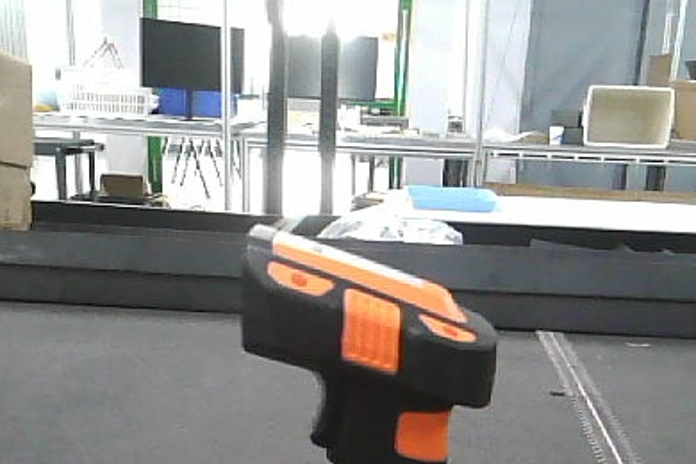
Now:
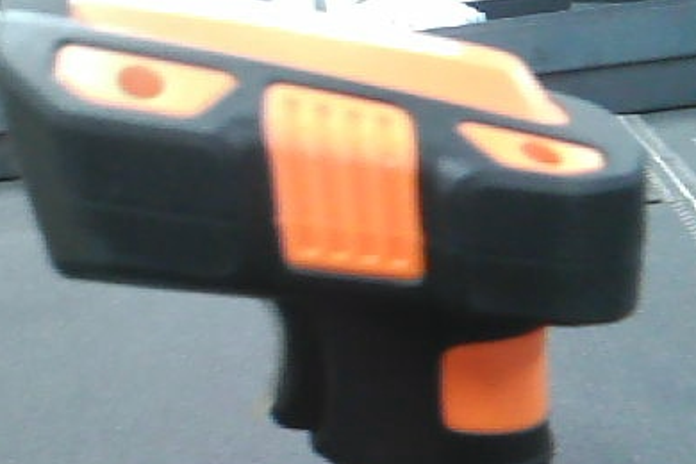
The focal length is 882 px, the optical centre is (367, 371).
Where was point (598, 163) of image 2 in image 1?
[473, 339]
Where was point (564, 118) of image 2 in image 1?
[464, 319]
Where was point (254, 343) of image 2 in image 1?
[260, 443]
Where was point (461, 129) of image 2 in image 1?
[419, 316]
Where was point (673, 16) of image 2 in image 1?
[594, 267]
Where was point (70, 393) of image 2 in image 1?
[126, 457]
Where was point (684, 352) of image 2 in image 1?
out of view
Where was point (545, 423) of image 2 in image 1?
[446, 462]
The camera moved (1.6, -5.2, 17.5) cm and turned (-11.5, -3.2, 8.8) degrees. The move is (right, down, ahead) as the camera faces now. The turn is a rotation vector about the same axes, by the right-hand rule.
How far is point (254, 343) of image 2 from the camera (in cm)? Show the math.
In image 1: (260, 443)
Lens distortion: small
With the camera's turn undone = (260, 443) rotated by (11.5, 3.2, -8.8) degrees = (308, 278)
Shift in y = 278 - 343 = -65 px
Pixels from centre = 278 - 371 = -93 px
Depth = (focal length · move down - pixels from centre · move ahead) / shift = (882 · (-5.2) - (-93) · 17.5) / (-65) = (-4586.4 - (-1627.5)) / (-65) = -2958.9 / (-65) = 45.5 cm
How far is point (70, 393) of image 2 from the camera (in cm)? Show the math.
In image 1: (126, 457)
Lens distortion: small
With the camera's turn undone = (126, 457) rotated by (11.5, 3.2, -8.8) degrees = (181, 312)
Shift in x = 181 - 70 = 111 px
Pixels from centre = 181 - 367 = -186 px
Depth = (focal length · move right - pixels from centre · move ahead) / shift = (882 · 1.6 - (-186) · 17.5) / 111 = (1411.2 - (-3255)) / 111 = 4666.2 / 111 = 42.0 cm
